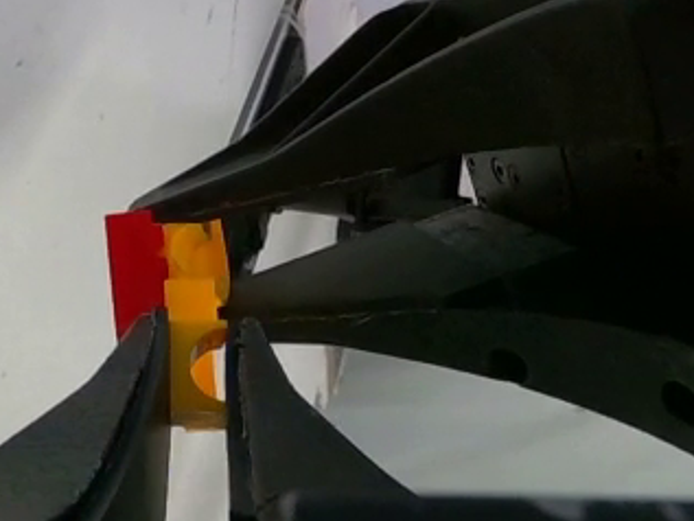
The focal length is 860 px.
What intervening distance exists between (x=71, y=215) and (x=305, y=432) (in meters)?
0.26

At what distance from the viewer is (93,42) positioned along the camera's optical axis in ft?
1.05

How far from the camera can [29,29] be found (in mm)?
272

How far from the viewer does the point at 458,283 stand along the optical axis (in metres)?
0.17

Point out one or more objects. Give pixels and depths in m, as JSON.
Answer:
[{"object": "red brick", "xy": [132, 270], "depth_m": 0.157}, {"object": "orange lego", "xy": [198, 366], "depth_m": 0.151}]

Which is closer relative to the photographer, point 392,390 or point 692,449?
point 692,449

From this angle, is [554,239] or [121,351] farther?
[554,239]

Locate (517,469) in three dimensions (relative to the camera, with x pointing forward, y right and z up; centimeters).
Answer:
(172.3, 32.4, -40.3)

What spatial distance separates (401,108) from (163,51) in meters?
0.28

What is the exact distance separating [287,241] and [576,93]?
0.56 meters

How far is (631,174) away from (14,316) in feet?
0.73

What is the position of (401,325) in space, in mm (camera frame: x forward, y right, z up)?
(162, 10, -12)

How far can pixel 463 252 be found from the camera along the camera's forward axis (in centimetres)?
18.0

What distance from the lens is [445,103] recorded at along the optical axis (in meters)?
0.14

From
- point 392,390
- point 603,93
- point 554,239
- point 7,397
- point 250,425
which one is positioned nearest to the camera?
point 250,425

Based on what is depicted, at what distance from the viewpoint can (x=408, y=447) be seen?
1.76m

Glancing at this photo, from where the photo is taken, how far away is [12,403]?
0.980 feet

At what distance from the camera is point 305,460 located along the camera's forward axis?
3.34 inches
